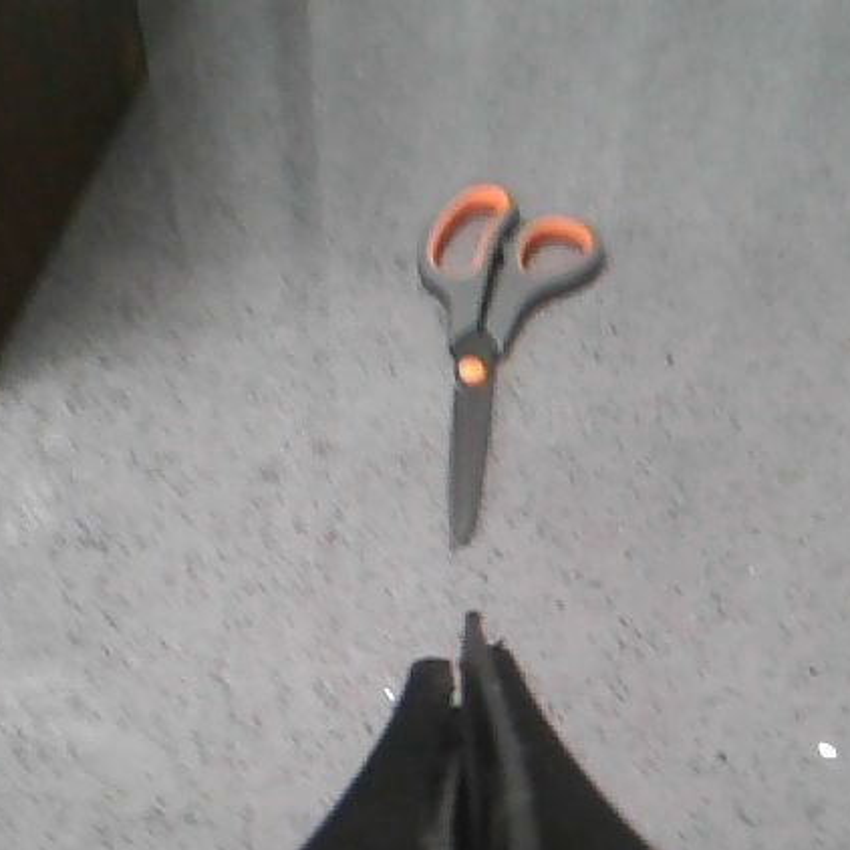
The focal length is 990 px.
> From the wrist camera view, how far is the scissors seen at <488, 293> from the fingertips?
0.320 m
